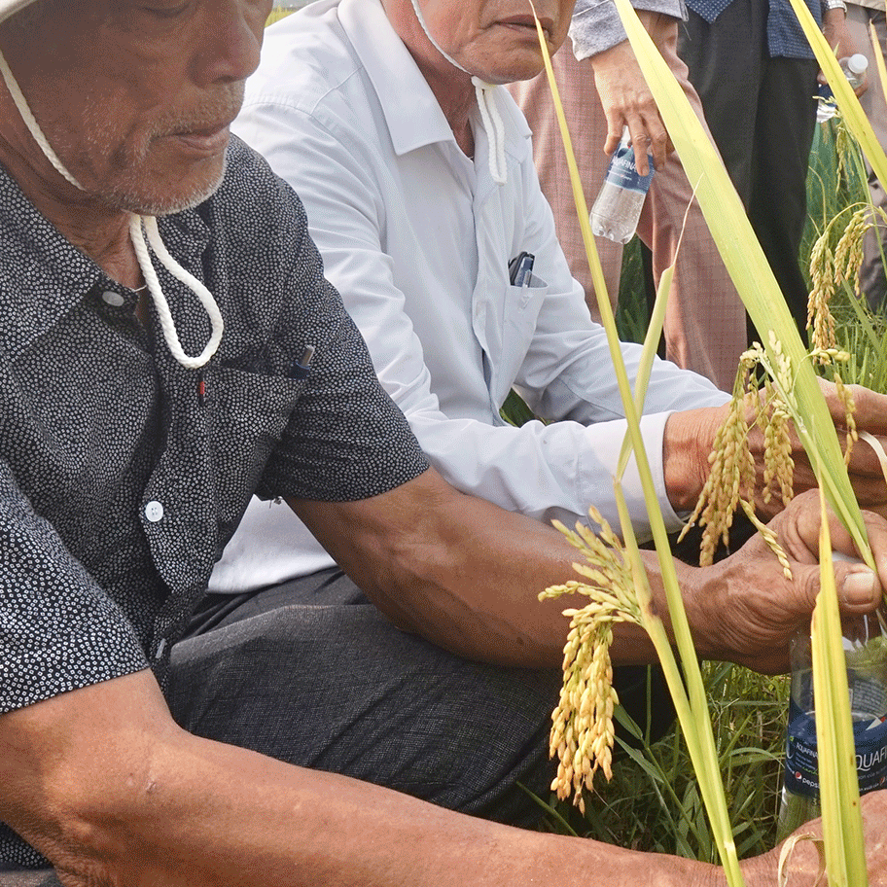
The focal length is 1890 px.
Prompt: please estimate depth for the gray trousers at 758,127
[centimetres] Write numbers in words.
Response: Three hundred twenty-five centimetres

